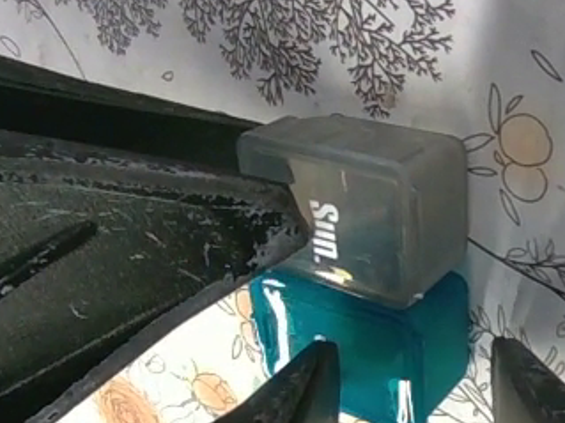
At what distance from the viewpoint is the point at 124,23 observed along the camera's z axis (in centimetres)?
19.1

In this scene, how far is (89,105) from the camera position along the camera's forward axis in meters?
0.148

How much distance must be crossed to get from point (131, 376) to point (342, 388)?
128mm

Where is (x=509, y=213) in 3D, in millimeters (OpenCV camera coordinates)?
(42, 0, 138)

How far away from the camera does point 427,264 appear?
13.1 cm

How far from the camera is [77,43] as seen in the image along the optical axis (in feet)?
0.679

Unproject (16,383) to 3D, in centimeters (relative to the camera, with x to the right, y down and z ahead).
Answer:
(-4.6, 3.1, 14.4)

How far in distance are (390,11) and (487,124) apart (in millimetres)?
27

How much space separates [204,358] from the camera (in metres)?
0.228

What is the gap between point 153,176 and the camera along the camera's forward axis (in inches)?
5.16

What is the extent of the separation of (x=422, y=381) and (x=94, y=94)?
0.081 m

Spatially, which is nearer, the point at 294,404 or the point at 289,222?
the point at 294,404

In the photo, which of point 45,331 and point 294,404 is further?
point 45,331

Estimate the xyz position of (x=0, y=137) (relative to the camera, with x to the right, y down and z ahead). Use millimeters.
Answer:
(-43, -11, 129)

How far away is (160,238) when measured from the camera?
0.136 meters

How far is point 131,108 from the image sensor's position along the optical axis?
149mm

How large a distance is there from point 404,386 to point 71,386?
59 millimetres

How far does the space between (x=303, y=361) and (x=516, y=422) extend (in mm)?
37

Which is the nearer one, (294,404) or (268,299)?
(294,404)

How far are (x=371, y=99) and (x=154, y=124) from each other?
41mm

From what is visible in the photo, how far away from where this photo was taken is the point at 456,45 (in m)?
0.132
